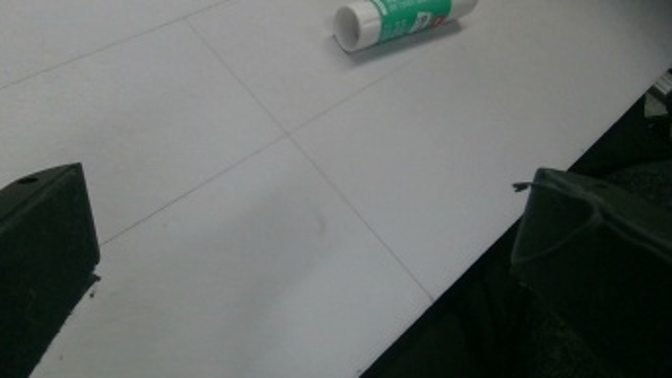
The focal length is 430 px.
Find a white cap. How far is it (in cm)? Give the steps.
Location: (357, 16)
Endpoints: (336, 33), (379, 18)
Apparent size = √((379 − 336)² + (33 − 18)²) = 46 px
Real size ≈ 2.5 cm
Depth = focal length × real size / apparent size = 430 × 2.5 / 46 = 23.4 cm
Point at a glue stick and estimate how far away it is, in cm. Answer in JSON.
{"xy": [390, 16], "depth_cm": 23.8}
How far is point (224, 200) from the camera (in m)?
0.196
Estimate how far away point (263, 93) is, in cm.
22.7
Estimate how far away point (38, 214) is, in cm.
7.3
